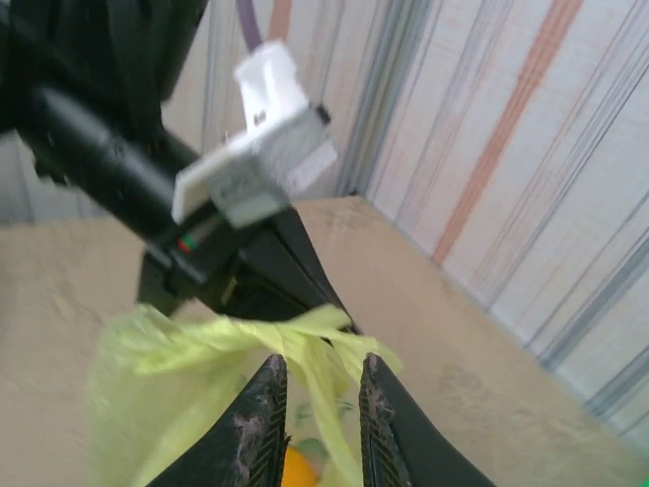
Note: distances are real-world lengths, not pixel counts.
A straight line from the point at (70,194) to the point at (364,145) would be 597mm long.
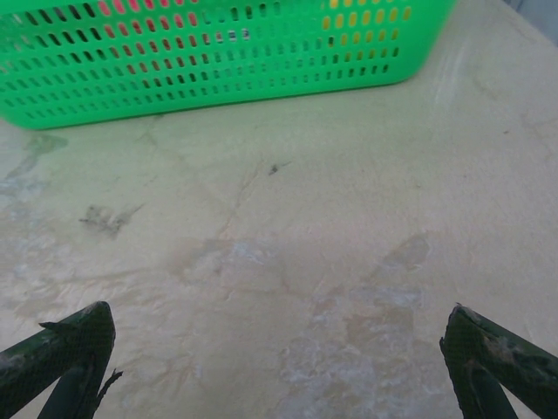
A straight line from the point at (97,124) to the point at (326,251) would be 187mm long.
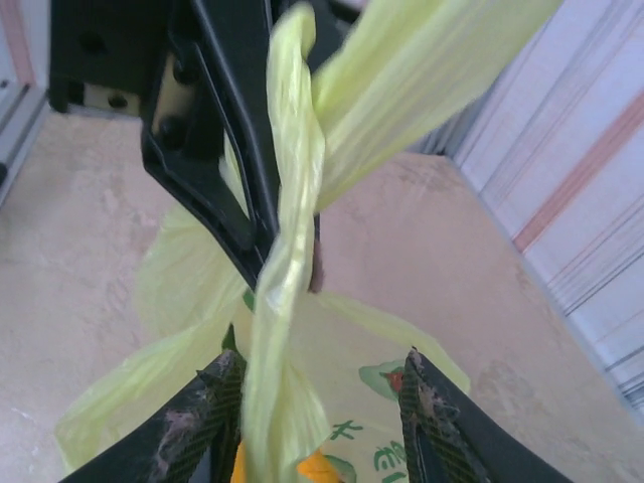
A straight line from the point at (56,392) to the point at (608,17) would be 797mm long.
